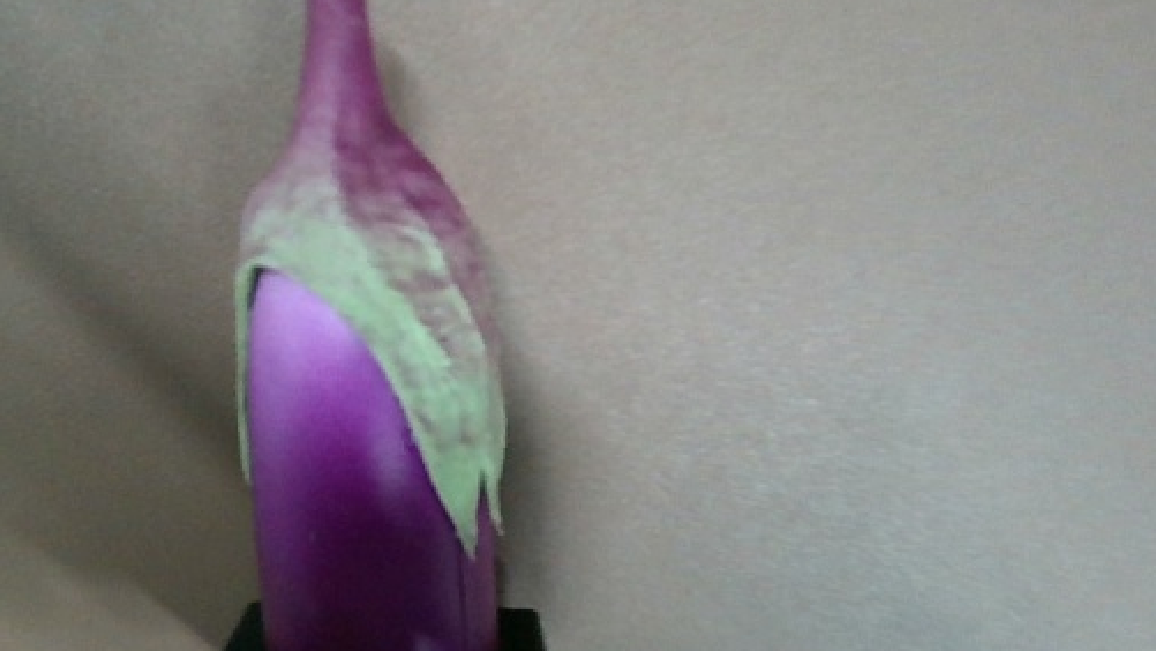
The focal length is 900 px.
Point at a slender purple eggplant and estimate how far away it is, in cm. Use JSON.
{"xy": [372, 388], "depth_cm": 11.1}
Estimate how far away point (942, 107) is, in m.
0.137
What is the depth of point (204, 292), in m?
0.144
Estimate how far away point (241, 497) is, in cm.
15.3
